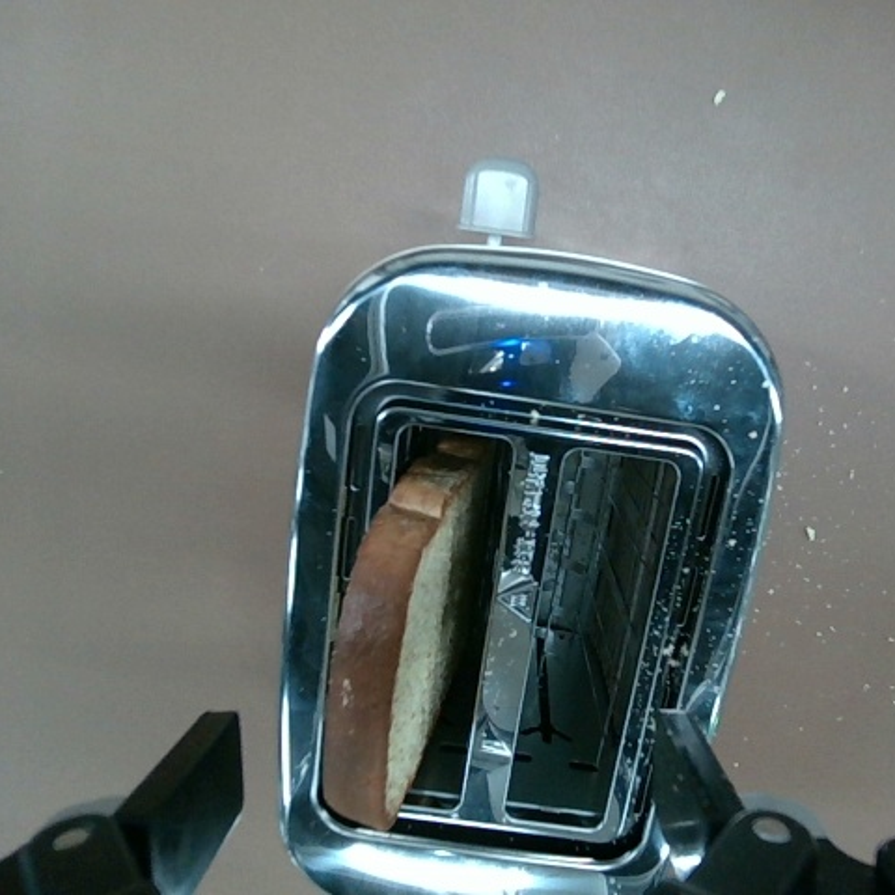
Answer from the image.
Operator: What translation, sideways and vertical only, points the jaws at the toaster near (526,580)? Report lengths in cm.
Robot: Right 2.0 cm, up 1.6 cm.
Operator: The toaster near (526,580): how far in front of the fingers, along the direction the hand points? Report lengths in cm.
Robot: Approximately 7.0 cm.
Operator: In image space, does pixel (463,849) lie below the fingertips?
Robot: Yes.
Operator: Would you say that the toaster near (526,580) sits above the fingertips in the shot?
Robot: Yes.
